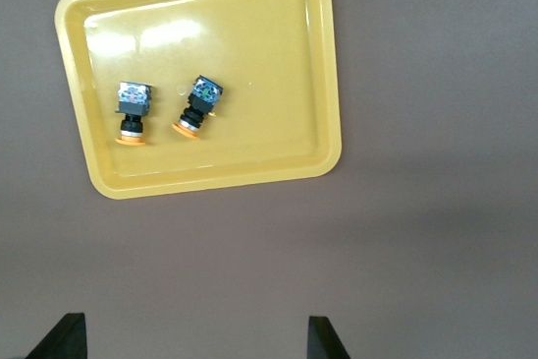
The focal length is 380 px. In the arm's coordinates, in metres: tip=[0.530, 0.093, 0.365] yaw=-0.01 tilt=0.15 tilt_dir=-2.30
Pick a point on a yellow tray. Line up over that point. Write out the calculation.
Yellow tray: at (246, 24)
Spot straight below the gripper: (241, 170)
Offset right in the image ~ 0.007 m
Offset up in the image ~ 0.185 m
Image right, in the arm's axes = (cos(yaw), sin(yaw)) = (cos(-0.01), sin(-0.01)) = (1.000, -0.010)
Image up, in the arm's axes = (-sin(yaw), cos(yaw)) = (0.010, 1.000)
Move = offset right * image right + offset up * image up = 0.007 * (1.000, -0.010) + 0.185 * (0.010, 1.000) = (0.009, 0.185) m
Goal = tip + move = (0.530, 0.093) + (0.009, 0.185) = (0.539, 0.278) m
Distance to move = sqrt(0.009**2 + 0.185**2) = 0.185 m
Lined up already (within 0.02 m)? 0.185 >= 0.02, so no
